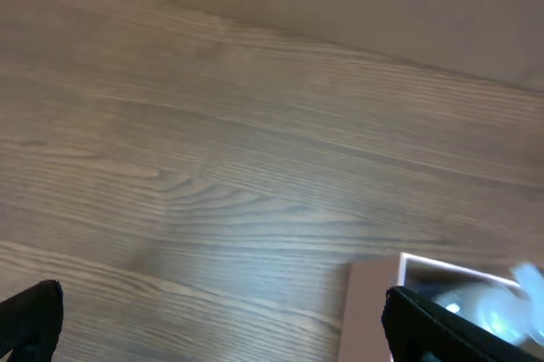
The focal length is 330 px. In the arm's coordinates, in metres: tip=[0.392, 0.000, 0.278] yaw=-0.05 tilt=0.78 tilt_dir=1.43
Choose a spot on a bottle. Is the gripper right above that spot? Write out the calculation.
Bottle: pixel (505, 313)
Spot straight below the gripper: (199, 293)
Offset right in the image ≈ 0.226 m
Offset up in the image ≈ -0.012 m
Image right, in the arm's axes = (cos(yaw), sin(yaw)) = (cos(-0.05), sin(-0.05)) = (0.999, -0.050)
Image up, in the arm's axes = (-sin(yaw), cos(yaw)) = (0.050, 0.999)
Move = offset right * image right + offset up * image up = 0.226 * (0.999, -0.050) + (-0.012) * (0.050, 0.999) = (0.225, -0.023) m
Target = tip + move = (0.392, 0.000) + (0.225, -0.023) = (0.617, -0.023) m
Distance to move = sqrt(0.225^2 + (-0.023)^2) = 0.226 m
Lined up (within 0.02 m)? 0.226 >= 0.02, so no
